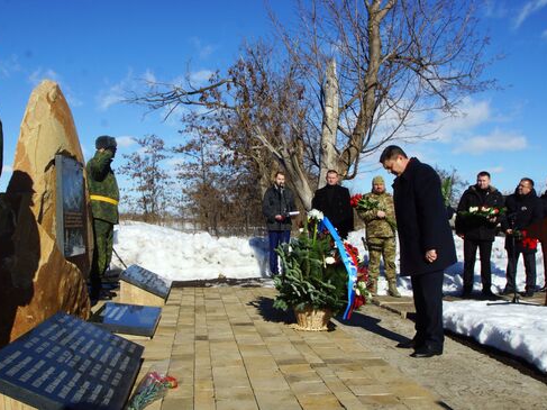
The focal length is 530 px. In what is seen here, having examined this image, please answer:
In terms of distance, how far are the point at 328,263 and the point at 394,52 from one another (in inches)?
281

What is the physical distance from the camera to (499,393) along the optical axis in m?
3.64

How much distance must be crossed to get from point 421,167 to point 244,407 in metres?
2.69

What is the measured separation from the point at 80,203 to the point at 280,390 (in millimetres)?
3181

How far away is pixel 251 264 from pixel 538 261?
6157 millimetres

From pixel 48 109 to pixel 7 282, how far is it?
1760 mm

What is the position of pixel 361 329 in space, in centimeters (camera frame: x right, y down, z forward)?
(93, 134, 577)

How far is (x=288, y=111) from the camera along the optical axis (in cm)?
1137

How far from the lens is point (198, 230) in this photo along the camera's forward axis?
782 inches

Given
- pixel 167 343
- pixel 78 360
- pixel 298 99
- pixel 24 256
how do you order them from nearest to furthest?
pixel 78 360 → pixel 24 256 → pixel 167 343 → pixel 298 99

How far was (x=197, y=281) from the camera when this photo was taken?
407 inches

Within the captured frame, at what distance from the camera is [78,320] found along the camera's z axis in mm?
3483

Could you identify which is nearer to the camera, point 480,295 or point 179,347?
point 179,347

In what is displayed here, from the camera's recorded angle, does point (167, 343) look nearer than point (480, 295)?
Yes

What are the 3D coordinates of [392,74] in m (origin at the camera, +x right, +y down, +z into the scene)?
(2.48, -2.73, 11.33)

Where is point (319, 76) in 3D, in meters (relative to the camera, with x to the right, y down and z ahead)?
(0.95, -2.66, 11.16)

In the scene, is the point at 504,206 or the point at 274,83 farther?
the point at 274,83

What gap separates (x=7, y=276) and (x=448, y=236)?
363 centimetres

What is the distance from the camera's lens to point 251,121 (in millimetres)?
11632

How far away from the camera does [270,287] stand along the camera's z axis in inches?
370

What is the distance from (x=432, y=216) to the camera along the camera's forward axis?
4.68 meters

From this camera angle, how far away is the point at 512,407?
11.1 feet

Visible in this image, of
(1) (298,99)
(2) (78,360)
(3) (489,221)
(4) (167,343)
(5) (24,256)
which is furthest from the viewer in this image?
(1) (298,99)
